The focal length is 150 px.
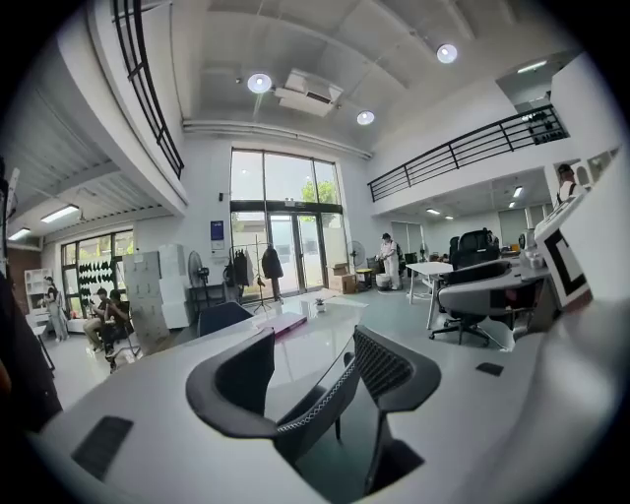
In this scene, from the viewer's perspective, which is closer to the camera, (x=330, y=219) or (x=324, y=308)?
(x=324, y=308)

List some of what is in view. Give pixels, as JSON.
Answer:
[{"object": "chair", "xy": [312, 425]}]

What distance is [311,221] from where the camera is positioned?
15.134ft

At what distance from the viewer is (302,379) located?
1.294 ft

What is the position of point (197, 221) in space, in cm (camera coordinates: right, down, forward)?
(-273.9, -78.8, 292.0)

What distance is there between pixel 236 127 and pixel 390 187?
515.2cm

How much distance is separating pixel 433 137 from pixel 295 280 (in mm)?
5826

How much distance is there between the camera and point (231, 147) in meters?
3.443

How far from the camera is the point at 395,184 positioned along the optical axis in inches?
174.73

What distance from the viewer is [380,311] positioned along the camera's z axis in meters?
2.536

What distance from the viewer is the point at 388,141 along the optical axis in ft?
13.869

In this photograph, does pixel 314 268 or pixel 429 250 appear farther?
pixel 429 250

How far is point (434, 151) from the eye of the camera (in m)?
2.931

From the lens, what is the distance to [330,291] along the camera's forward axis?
4.379 m

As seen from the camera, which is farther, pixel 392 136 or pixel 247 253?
pixel 392 136

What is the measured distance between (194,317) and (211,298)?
0.580 metres

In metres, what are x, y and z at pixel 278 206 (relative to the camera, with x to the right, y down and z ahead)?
(-1.046, -1.412, 4.075)

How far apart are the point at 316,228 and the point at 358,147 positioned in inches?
149.95
